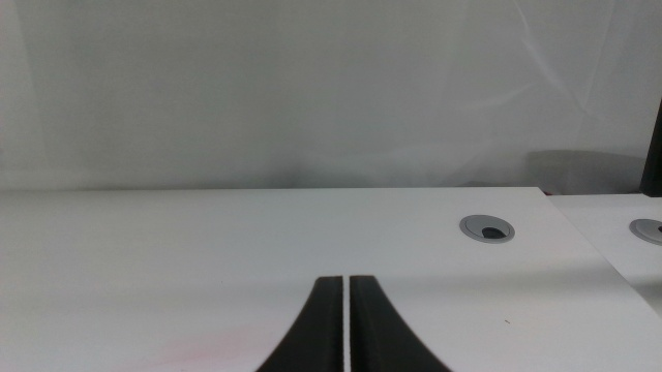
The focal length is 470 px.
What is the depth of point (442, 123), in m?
0.610
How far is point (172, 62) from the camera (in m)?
0.524
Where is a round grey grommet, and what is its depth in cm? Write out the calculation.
Pixel: (483, 227)
Edge pixels: (460, 225), (514, 232)
Size in the image = sqrt((514 - 460)^2 + (232 - 225)^2) = 54 px
Actual size ≈ 5.8 cm
Distance = focal length * actual size / size in the image = 470 * 5.8 / 54 = 50.5 cm
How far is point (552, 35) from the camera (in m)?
0.579
